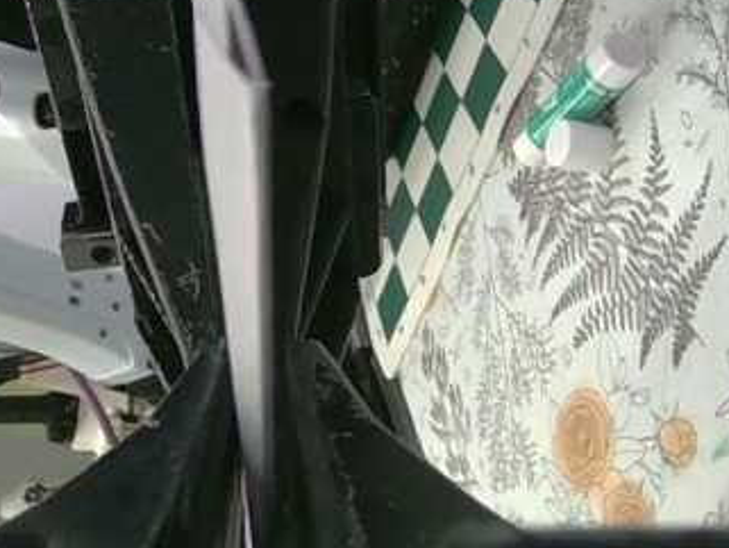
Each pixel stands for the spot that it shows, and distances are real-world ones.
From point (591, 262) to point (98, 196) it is 0.24 m.
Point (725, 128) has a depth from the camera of 0.34 m.
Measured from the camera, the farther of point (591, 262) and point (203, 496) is point (591, 262).
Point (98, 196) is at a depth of 0.22 m.
